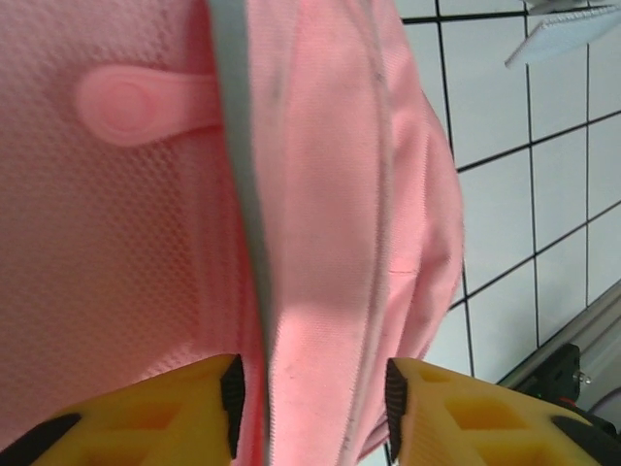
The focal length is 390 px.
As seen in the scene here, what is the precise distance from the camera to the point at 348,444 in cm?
13.6

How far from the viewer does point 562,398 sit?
0.390m

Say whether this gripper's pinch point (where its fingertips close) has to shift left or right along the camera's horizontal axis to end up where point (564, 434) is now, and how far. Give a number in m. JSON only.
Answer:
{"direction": "right", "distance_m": 0.038}

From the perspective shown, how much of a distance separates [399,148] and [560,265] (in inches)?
12.68

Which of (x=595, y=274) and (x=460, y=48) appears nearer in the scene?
(x=460, y=48)

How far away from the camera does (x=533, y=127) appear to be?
0.318m

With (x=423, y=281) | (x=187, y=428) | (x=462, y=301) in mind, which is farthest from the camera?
(x=462, y=301)

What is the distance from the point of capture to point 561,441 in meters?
0.057

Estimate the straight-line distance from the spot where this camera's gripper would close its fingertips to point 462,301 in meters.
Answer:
0.238

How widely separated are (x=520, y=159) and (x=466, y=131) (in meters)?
0.075

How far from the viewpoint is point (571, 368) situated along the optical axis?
0.396m

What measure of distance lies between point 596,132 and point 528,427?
42.6 centimetres

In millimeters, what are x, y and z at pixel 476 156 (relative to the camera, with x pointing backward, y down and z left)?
(-284, -58, -125)

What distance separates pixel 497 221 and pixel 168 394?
30.0cm

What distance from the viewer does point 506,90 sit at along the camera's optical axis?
0.955 feet

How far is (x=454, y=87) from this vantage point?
26.1 centimetres

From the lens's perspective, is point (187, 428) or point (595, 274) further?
point (595, 274)

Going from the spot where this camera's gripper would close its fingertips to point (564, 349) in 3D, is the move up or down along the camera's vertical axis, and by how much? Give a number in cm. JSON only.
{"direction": "down", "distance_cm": 8.3}

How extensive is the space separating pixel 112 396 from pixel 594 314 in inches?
20.31

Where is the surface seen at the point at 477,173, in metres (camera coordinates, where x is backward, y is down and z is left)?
(-0.286, -0.046, -0.127)

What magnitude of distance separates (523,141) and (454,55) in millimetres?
106

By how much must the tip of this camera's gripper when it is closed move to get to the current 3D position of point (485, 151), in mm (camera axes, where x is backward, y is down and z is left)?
(-195, -97, -132)

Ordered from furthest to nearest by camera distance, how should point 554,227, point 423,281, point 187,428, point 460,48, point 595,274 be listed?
point 595,274 > point 554,227 > point 460,48 > point 423,281 > point 187,428

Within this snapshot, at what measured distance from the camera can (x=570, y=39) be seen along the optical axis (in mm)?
327

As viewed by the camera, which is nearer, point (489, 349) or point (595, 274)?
point (489, 349)

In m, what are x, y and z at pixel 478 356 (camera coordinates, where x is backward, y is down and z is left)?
(-0.322, 0.103, -0.144)

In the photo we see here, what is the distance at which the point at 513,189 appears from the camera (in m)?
0.315
